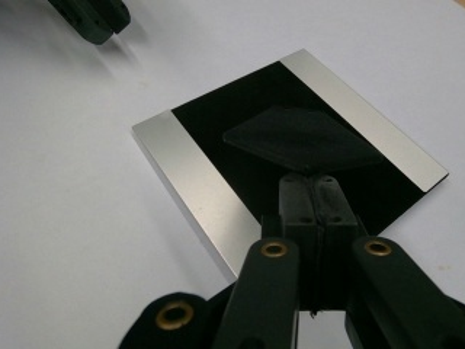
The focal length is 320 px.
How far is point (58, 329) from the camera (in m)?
0.156
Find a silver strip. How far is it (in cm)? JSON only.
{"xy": [425, 172], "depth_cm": 22.4}
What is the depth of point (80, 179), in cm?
19.7
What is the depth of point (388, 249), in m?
0.071
